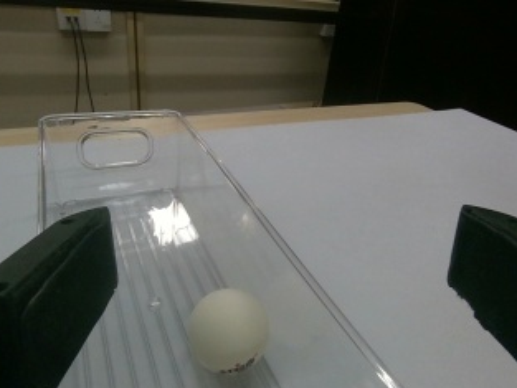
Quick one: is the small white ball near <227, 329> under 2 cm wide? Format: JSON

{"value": false}

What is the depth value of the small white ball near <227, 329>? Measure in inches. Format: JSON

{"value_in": 6.6}

